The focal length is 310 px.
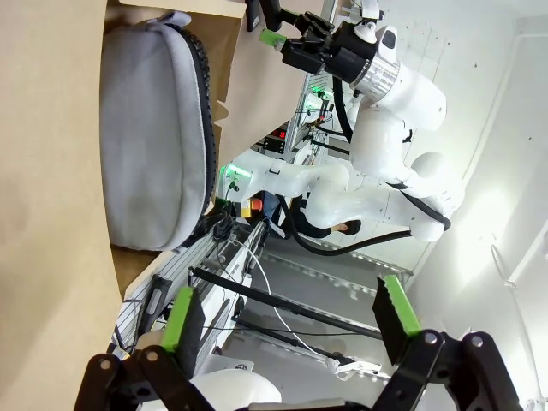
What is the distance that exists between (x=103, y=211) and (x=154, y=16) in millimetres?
212

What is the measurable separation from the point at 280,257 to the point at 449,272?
2.263 metres

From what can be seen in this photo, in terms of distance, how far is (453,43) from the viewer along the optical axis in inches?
105.23

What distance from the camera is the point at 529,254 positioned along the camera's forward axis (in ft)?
5.512

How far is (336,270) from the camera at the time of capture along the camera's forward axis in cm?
422.0

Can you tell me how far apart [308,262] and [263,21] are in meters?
3.960

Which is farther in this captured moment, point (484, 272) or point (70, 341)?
point (484, 272)

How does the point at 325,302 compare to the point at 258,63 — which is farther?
the point at 325,302

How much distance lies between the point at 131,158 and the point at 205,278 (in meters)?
0.557

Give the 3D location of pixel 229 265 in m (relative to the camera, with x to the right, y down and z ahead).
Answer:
(-0.165, 0.205, 1.144)

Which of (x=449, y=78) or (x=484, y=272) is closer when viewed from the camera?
(x=484, y=272)

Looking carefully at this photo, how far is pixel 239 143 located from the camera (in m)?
0.647

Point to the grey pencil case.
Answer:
(155,128)

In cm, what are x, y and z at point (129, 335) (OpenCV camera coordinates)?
(-37.6, 32.6, 70.5)

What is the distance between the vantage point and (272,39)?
41.9cm

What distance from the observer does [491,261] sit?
2.274 m

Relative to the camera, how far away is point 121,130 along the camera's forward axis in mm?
216

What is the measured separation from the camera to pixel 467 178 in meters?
3.322
